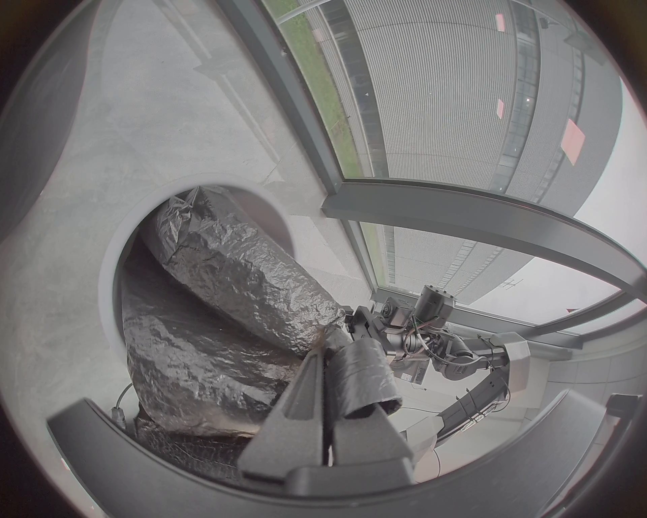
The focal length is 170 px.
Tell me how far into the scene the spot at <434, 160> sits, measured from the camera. Roughly 448 mm.
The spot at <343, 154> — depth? The depth is 580 mm.
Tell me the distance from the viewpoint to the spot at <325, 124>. The camera is 485 mm from the spot at <325, 124>.
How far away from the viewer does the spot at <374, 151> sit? Somewhere near 524 mm.
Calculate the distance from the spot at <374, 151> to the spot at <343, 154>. I get 116 mm.
